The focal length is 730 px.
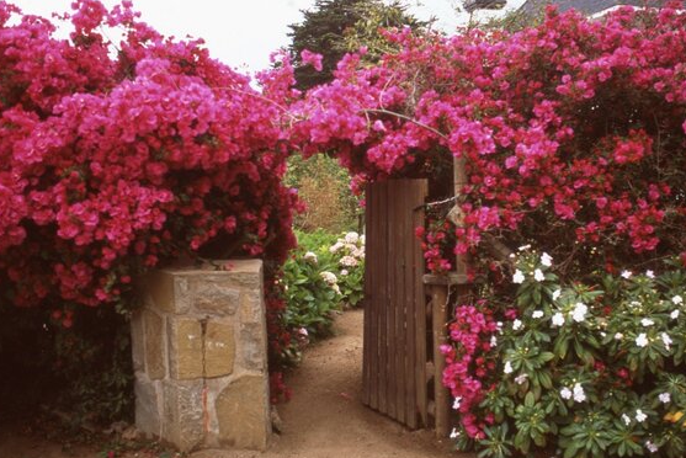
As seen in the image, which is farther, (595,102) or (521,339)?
(595,102)

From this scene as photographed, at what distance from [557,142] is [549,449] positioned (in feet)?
5.61

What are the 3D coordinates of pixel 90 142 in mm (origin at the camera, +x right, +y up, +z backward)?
(-1230, 423, -3584)

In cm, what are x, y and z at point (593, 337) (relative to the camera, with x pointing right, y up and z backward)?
(124, -54, -361)

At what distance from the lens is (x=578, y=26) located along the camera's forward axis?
4546 millimetres

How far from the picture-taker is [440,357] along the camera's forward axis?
4286 millimetres

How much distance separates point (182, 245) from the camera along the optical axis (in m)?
4.02

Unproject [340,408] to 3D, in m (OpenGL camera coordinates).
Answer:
(-0.02, -1.23, -5.03)

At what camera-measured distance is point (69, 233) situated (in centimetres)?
348

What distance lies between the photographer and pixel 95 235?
3.55m

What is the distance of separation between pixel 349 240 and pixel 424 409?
450 cm

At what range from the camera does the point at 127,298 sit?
394 cm

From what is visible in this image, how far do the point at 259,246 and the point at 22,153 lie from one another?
1486mm

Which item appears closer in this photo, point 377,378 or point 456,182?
point 456,182

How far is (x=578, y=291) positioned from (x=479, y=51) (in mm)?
1771

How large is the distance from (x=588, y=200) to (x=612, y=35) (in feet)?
3.75

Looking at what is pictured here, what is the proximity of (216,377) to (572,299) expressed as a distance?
6.18ft

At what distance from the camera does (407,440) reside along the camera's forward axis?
443 centimetres

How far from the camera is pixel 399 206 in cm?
454

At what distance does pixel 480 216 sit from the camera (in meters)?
3.92

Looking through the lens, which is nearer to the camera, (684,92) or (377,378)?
(684,92)
